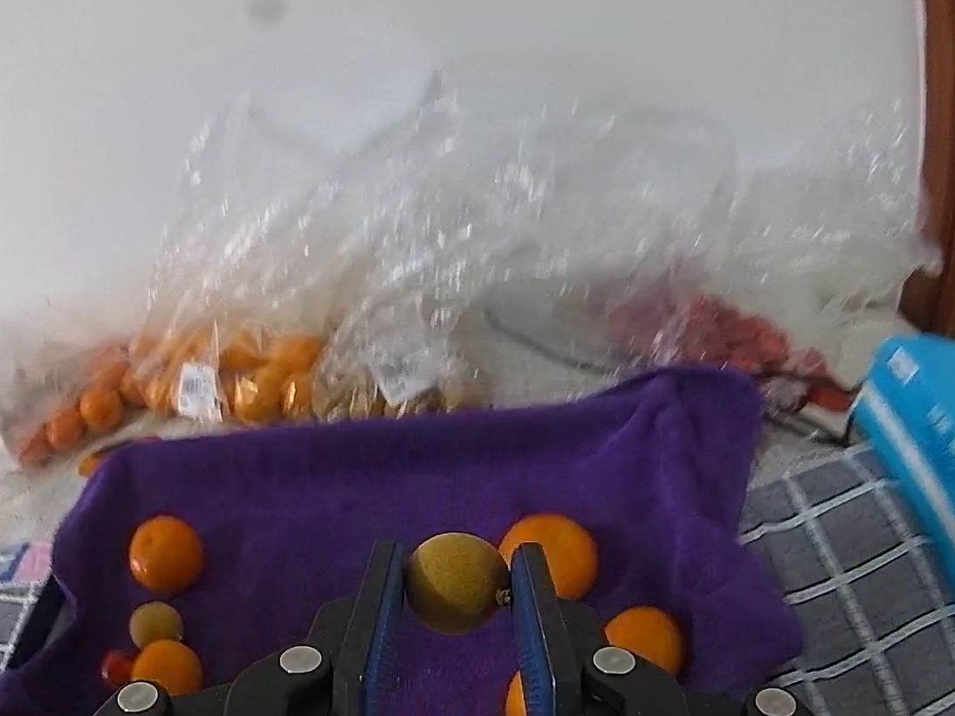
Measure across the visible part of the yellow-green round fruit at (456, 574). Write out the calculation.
Real size ≈ 2.3 cm
Opposite edges: (456, 533), (456, 633)
Size in the image = 633 − 533 = 100 px
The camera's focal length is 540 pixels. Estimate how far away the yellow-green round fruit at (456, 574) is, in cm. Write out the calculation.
Distance = focal length × real size / size in the image = 540 × 2.3 / 100 = 12.4 cm
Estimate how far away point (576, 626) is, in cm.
8.8
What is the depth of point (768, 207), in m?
0.311
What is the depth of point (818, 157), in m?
0.278
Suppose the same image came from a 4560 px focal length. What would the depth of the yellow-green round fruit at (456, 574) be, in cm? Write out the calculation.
Distance = focal length × real size / size in the image = 4560 × 2.3 / 100 = 104.9 cm
